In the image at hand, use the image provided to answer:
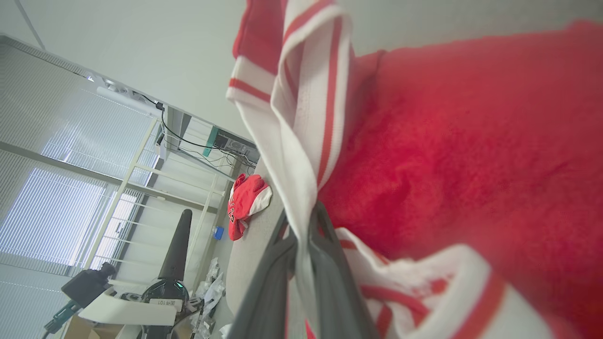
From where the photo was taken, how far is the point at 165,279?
0.791 ft

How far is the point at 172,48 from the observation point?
75.9cm

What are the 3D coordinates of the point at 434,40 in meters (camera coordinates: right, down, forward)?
(0.113, -0.127, 0.195)

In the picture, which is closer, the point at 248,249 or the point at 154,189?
the point at 248,249

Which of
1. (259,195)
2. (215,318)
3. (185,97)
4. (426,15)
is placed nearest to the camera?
(426,15)

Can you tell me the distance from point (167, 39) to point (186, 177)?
1.806m

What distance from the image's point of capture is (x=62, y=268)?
69.96 inches

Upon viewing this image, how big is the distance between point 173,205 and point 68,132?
1.027 metres

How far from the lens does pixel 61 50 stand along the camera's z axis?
81.3 cm

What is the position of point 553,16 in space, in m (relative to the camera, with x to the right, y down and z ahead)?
(0.139, -0.095, 0.118)

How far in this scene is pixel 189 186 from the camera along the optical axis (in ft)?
7.714

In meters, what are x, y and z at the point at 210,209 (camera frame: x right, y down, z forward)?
(-0.962, 0.227, 2.451)

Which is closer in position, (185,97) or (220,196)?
(185,97)

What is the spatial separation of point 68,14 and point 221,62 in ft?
1.626

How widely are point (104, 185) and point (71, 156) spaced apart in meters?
0.345

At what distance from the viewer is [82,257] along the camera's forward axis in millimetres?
1850

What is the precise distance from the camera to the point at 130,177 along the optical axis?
2081mm

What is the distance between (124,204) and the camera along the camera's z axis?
80.14 inches

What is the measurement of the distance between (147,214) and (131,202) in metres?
0.169

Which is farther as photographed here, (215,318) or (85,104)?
(85,104)

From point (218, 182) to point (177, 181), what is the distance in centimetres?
39.4

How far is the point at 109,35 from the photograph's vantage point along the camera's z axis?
29.09 inches

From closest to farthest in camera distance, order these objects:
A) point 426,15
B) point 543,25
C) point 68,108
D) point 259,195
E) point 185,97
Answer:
point 543,25 → point 426,15 → point 259,195 → point 185,97 → point 68,108
